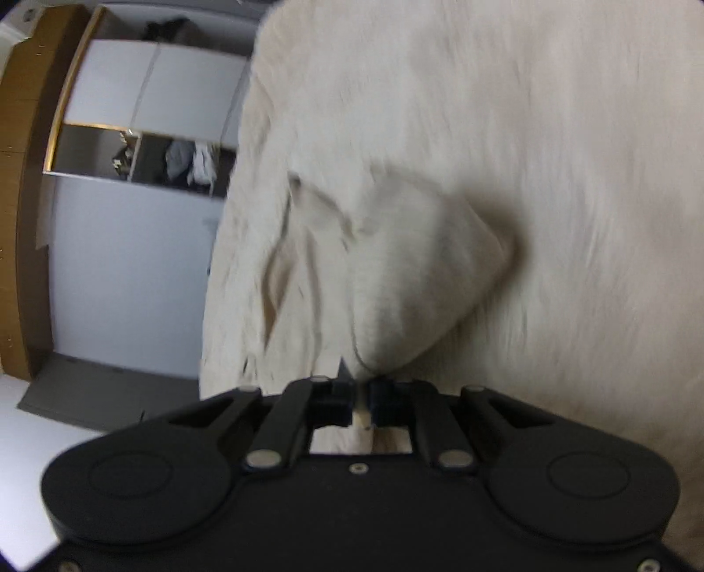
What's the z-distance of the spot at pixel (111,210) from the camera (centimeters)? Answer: ~184cm
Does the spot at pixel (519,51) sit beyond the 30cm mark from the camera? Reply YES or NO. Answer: NO
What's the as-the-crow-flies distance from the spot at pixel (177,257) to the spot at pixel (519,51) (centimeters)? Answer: ~245cm
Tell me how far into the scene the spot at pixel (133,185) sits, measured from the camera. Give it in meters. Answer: ~1.82m
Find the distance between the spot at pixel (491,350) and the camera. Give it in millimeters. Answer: ~131mm
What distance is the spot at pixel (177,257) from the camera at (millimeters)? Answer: ~2111mm
